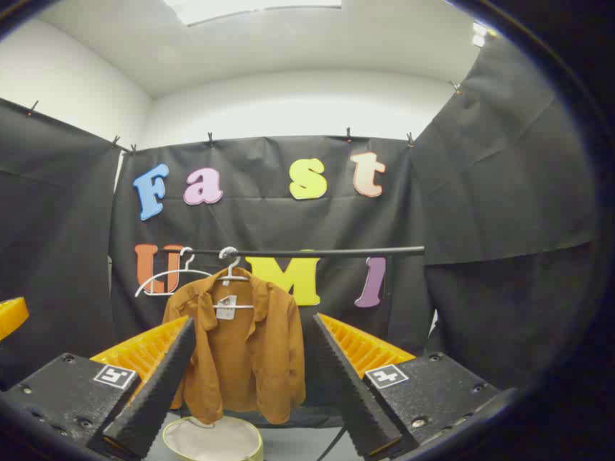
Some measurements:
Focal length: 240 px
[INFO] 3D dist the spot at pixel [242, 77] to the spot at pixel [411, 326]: 2.696 m.
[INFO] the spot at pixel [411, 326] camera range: 1.002 m.
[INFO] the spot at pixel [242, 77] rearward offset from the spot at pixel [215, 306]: 1.183 m.
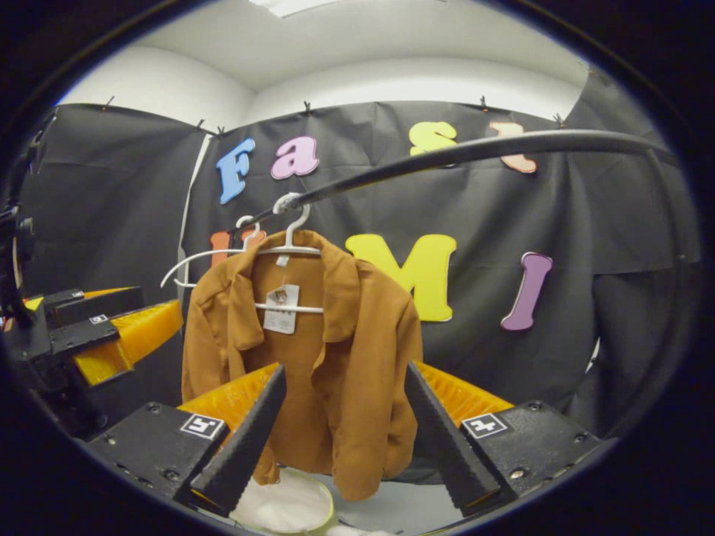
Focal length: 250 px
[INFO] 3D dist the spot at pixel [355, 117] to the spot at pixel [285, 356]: 1.028 m.
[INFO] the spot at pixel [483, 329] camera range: 0.671 m.
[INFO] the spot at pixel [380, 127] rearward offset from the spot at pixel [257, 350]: 0.456 m.
